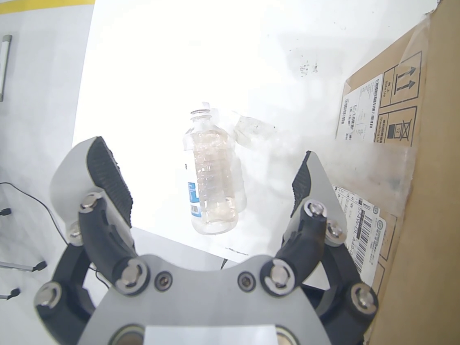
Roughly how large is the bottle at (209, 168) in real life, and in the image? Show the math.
True size ≈ 19.6 cm
Opposite edges: (205, 103), (214, 233)
Size in the image = √((214 - 205)² + (233 - 103)²) = 130 px
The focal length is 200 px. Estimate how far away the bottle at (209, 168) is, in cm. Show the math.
Distance = focal length · true size / size in the image = 200 · 19.6 / 130 = 30.2 cm
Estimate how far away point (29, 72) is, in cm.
122.3
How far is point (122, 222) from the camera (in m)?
0.087
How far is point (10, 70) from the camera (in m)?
1.272
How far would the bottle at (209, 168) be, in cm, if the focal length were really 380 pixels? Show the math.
Distance = focal length · true size / size in the image = 380 · 19.6 / 130 = 57.3 cm
